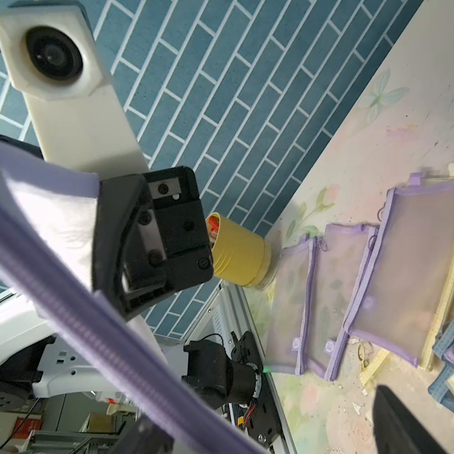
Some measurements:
Left of the end effector or right of it, where's the purple pencil pouch seen at column 346, row 243?
=> right
Compute the distance along the gripper's forward axis from the finger tips to the purple pencil pouch seen at column 346, row 243. A rough figure will do.
=> around 14 inches
